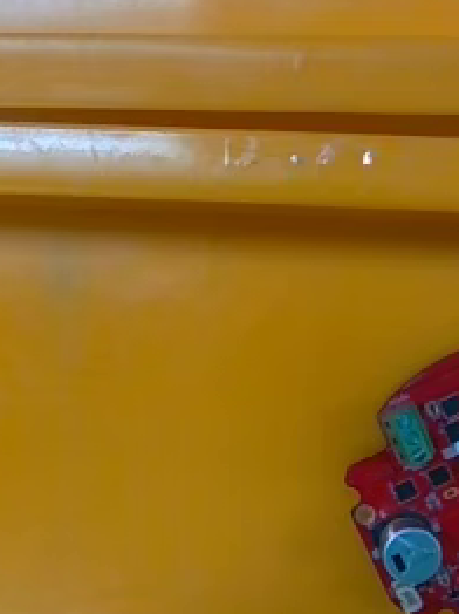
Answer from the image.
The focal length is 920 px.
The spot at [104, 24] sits 258 mm from the camera.
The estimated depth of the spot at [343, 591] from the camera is 277 mm.
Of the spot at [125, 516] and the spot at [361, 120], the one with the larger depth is the spot at [125, 516].
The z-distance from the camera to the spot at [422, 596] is 262 mm.
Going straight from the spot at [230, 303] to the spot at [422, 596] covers 102 mm.
